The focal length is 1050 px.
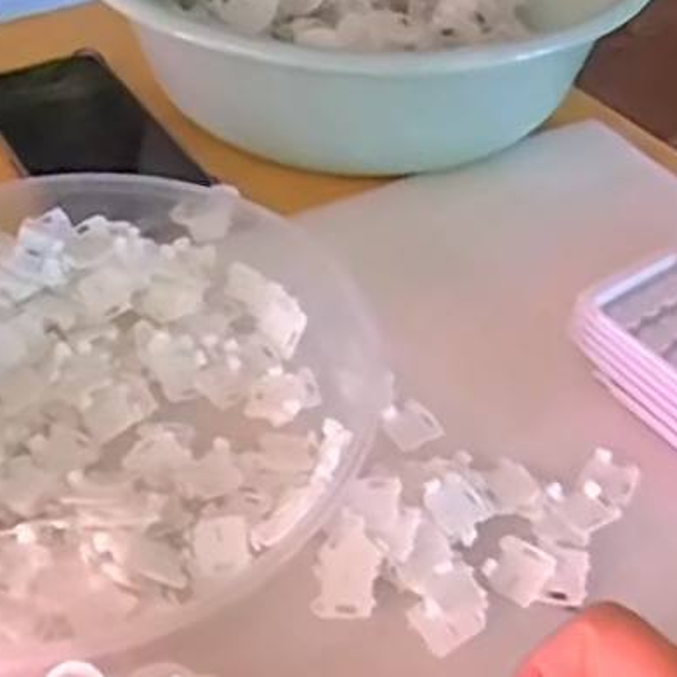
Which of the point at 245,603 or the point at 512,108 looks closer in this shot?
the point at 245,603

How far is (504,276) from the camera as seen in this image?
484 millimetres

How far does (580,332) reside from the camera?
0.42 metres

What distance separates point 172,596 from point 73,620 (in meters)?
0.03

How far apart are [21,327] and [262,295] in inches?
3.86

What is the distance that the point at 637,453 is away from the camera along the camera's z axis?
0.40 metres

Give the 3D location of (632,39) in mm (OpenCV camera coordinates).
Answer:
(600, -609, 2138)

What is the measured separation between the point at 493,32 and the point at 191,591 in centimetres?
38.0

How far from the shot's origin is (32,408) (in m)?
0.40

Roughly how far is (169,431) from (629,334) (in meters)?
0.18

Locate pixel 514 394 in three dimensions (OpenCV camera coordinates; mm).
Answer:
(72, 23, 425)

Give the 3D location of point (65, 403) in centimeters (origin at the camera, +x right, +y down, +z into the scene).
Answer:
(-10.5, 2.5, 40.6)

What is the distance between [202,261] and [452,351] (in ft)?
0.38

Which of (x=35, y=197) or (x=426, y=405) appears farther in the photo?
(x=35, y=197)

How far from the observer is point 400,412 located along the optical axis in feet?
1.35

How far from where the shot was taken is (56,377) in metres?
0.41

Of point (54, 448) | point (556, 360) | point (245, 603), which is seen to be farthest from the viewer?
point (556, 360)

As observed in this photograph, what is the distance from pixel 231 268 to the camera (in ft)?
1.50

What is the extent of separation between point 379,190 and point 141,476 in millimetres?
217

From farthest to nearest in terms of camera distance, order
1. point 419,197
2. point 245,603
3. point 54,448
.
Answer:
point 419,197 → point 54,448 → point 245,603

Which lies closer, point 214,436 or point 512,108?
point 214,436

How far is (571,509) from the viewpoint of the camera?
37.5 centimetres

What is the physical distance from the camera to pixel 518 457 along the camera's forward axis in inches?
15.48
